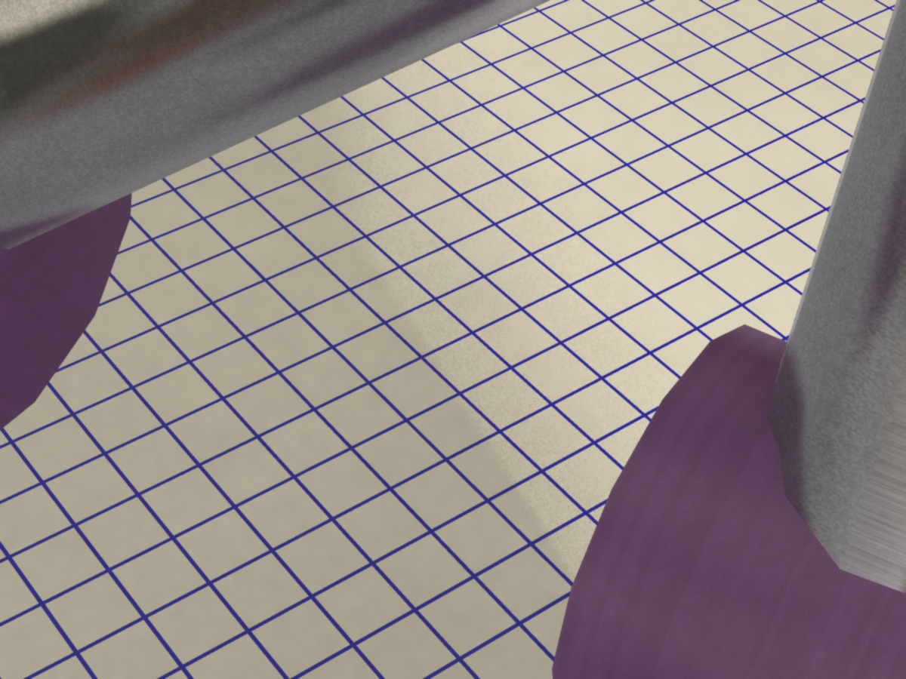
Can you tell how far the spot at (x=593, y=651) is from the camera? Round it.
Roughly 31 centimetres.
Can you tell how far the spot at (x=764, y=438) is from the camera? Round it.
Roughly 30 centimetres.
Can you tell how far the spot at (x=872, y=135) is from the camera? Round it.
Roughly 28 centimetres.
